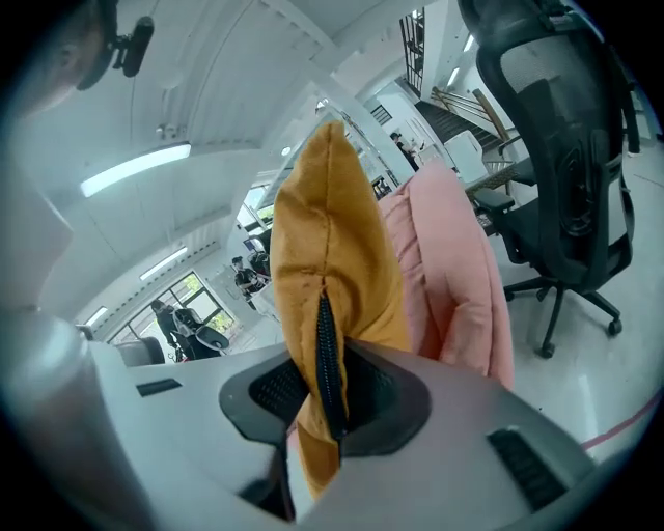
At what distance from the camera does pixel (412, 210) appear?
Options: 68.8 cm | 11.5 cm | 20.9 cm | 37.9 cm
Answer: 37.9 cm
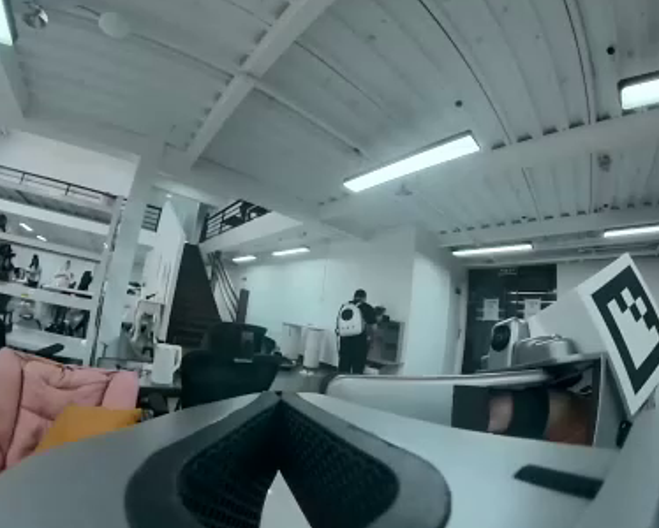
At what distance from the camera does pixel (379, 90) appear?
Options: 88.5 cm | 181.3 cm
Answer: 181.3 cm
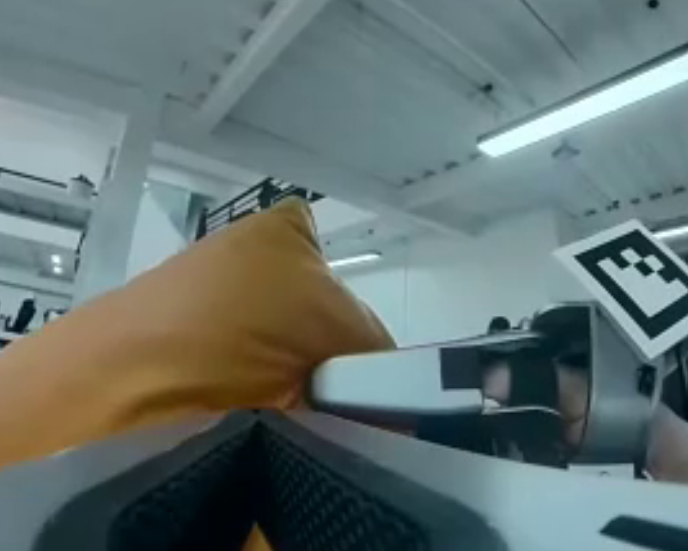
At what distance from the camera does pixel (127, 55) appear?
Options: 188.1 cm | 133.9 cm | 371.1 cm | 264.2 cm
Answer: 188.1 cm
